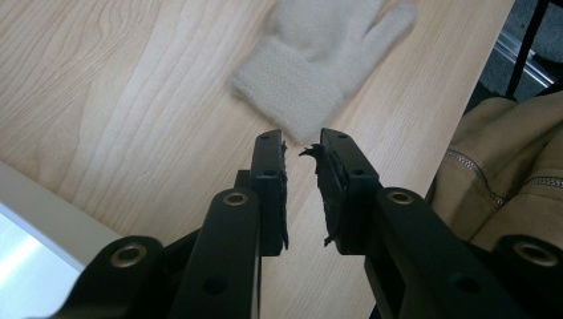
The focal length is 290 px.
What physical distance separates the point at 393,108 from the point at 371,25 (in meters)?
0.076

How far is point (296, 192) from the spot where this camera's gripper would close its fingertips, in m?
0.107

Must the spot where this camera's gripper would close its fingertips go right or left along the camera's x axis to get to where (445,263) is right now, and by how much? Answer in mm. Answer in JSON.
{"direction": "right", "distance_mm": 21}

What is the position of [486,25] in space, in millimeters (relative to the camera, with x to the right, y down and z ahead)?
(195, -127, 272)

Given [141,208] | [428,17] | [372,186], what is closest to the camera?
[372,186]

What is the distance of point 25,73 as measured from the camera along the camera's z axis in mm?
198

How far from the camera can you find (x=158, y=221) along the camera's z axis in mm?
196

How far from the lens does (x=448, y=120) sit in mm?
248

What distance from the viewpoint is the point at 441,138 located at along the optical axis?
24.4cm

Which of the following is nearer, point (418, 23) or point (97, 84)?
point (97, 84)

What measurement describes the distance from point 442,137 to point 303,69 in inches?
5.25

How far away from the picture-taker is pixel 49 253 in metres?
0.182

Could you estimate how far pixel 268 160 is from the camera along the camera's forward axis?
94 millimetres

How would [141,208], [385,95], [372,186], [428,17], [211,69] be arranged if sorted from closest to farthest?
[372,186] → [141,208] → [211,69] → [385,95] → [428,17]

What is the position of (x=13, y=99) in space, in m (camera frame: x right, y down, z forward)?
(-0.182, -0.041, 0.194)

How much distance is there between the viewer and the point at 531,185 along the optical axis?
232mm

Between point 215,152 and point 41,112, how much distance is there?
120 mm

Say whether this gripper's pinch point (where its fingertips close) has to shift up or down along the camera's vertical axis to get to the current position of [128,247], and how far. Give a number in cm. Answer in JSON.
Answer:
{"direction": "down", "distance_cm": 1.8}

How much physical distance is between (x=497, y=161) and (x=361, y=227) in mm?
246

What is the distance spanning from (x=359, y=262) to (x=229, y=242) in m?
0.179

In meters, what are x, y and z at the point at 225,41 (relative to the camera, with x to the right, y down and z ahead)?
(-0.045, -0.093, 0.226)

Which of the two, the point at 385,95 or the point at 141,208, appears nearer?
the point at 141,208

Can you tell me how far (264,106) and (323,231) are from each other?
0.102 meters

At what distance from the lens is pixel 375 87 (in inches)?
9.50

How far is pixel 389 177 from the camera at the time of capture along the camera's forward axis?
23.0 centimetres

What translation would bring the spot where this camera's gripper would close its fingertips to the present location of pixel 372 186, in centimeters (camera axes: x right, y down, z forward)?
(1.6, 0.6, -3.1)

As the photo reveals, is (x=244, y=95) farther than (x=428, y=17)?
No
